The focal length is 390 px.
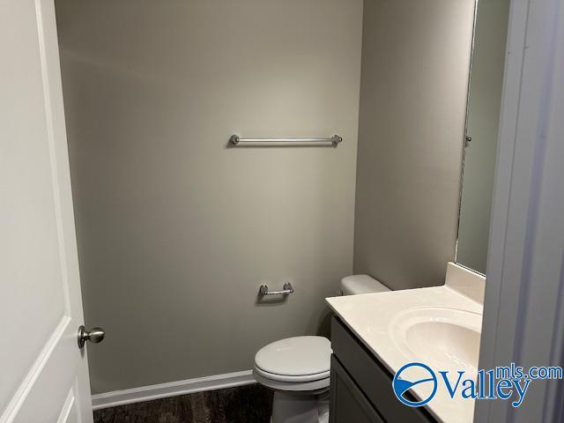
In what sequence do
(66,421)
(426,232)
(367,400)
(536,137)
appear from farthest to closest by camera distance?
(426,232)
(367,400)
(66,421)
(536,137)

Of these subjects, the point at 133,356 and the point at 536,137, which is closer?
the point at 536,137

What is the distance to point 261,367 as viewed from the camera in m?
1.77

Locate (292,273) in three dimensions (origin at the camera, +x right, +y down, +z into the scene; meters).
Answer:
(0.06, 0.37, 2.31)

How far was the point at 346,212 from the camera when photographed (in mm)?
2322

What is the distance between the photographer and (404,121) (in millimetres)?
1788

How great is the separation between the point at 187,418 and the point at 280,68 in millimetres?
1904

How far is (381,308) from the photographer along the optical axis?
4.26ft

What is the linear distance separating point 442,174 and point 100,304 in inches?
70.2

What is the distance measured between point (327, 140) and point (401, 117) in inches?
18.8

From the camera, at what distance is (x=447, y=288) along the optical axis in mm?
1490

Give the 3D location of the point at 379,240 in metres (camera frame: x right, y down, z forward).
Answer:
(0.51, 0.15, 2.06)

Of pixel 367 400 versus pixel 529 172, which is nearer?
pixel 529 172

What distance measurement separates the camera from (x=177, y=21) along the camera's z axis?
193 cm

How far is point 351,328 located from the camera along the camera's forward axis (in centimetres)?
119

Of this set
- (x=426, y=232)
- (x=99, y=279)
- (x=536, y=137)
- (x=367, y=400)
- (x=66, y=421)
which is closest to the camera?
(x=536, y=137)

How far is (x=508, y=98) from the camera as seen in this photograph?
1.54 ft

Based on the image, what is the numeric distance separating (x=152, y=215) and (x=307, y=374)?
1103 millimetres

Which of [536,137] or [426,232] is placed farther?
[426,232]

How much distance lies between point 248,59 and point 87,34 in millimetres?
765

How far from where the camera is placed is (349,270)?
2.40 meters

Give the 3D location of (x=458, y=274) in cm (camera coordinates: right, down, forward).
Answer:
(65, 23, 145)

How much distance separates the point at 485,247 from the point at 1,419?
1379 millimetres
